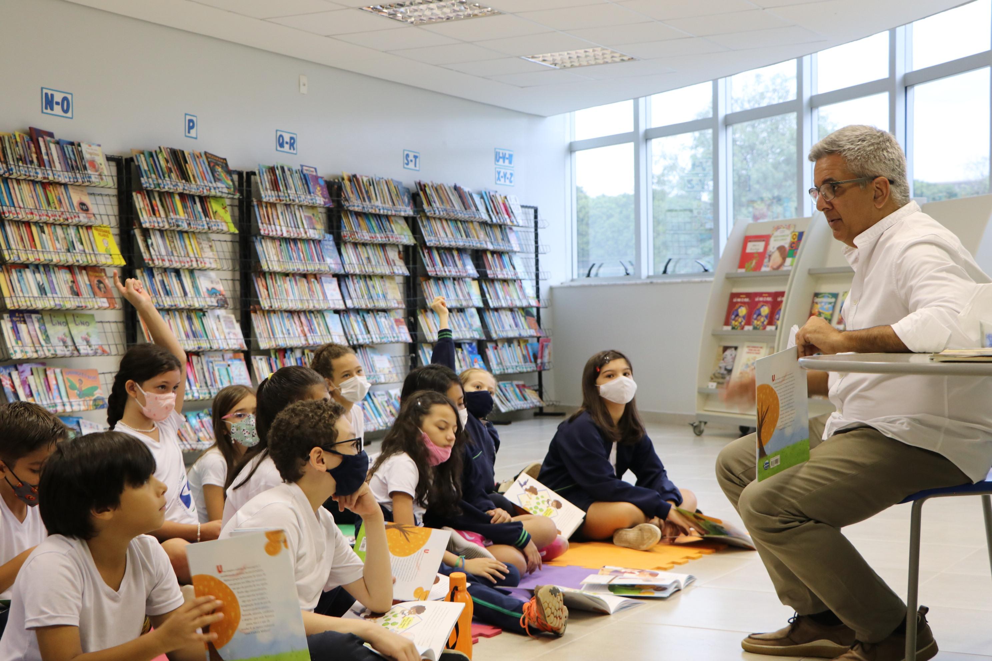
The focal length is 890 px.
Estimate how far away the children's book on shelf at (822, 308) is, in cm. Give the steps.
Edge pixels: (838, 293), (830, 324)
Physical size ≈ 26.1 cm
Size in the image = √((838 - 830)² + (324 - 293)²) = 32 px
Depth = focal length · physical size / size in the image = 890 · 26.1 / 32 = 725.9 cm
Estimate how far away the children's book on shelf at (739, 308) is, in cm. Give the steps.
Edge pixels: (742, 292), (734, 329)
Physical size ≈ 34.3 cm
Size in the image = √((742 - 734)² + (329 - 292)²) = 38 px
Depth = focal length · physical size / size in the image = 890 · 34.3 / 38 = 803.3 cm
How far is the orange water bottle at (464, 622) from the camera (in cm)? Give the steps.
Edge pixels: (458, 572), (458, 651)
Physical size ≈ 22.2 cm
Size in the image = 651 - 572 = 79 px
Depth = focal length · physical size / size in the image = 890 · 22.2 / 79 = 250.1 cm
